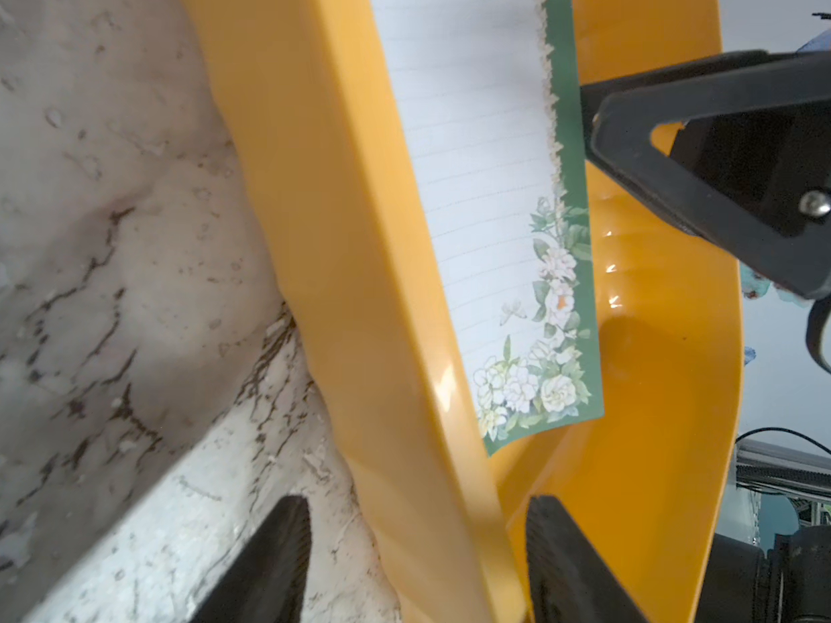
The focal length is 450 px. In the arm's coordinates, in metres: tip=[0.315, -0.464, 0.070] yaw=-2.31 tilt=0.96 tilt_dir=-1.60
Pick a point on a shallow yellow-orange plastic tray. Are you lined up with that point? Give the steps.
Shallow yellow-orange plastic tray: pixel (668, 427)
Going straight down, the gripper lands at: (288, 461)
Error right in the picture ≈ 0.199 m
Error up in the picture ≈ -0.021 m (as if seen from straight overhead; perspective puts the point's pixel above the landing spot)
Picture right, in the arm's axes = (cos(yaw), sin(yaw)) = (cos(-2.31), sin(-2.31)) = (-0.674, -0.739)
Picture up, in the arm's axes = (-sin(yaw), cos(yaw)) = (0.739, -0.674)
Move = error right × picture right + error up × picture up = 0.199 × (-0.674, -0.739) + (-0.021) × (0.739, -0.674) = (-0.150, -0.133) m
Goal = tip + move = (0.315, -0.464) + (-0.150, -0.133) = (0.165, -0.597) m
Distance to move = √((-0.150)² + (-0.133)²) = 0.200 m
Lined up (within 0.02 m)? 0.200 ≥ 0.02, so no
